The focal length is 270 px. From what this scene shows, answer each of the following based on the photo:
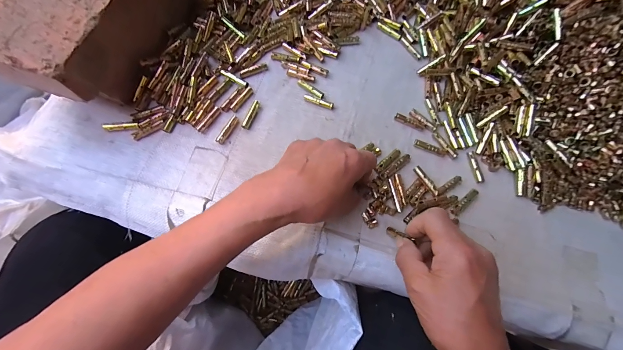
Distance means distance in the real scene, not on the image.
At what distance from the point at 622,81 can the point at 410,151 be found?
0.790 feet

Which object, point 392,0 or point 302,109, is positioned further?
point 392,0

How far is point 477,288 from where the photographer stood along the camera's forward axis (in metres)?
0.20

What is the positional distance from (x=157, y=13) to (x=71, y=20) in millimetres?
94

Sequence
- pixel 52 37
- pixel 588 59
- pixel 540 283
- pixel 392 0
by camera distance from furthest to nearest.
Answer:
1. pixel 392 0
2. pixel 588 59
3. pixel 540 283
4. pixel 52 37

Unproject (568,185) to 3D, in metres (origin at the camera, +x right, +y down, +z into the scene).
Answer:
(0.303, 0.012, 0.323)

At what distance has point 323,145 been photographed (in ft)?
0.86

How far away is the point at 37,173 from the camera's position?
0.31 metres

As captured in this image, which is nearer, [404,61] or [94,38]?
[94,38]

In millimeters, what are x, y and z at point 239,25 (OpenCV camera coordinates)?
(-102, -212, 388)

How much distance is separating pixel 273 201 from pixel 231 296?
1.467 ft

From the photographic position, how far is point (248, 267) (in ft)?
0.97

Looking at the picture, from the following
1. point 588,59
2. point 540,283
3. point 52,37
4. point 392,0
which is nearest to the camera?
point 52,37

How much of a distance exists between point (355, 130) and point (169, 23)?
0.910 ft

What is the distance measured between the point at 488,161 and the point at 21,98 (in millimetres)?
844

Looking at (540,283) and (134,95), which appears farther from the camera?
(134,95)

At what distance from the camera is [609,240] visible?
12.35 inches

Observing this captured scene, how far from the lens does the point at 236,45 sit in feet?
1.26

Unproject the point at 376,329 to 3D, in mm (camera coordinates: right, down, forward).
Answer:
(73, 174, 308)

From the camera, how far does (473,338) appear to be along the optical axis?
19.6 centimetres

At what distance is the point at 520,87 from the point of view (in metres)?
0.34

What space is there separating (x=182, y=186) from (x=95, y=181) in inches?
3.81

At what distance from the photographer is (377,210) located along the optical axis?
0.31 meters
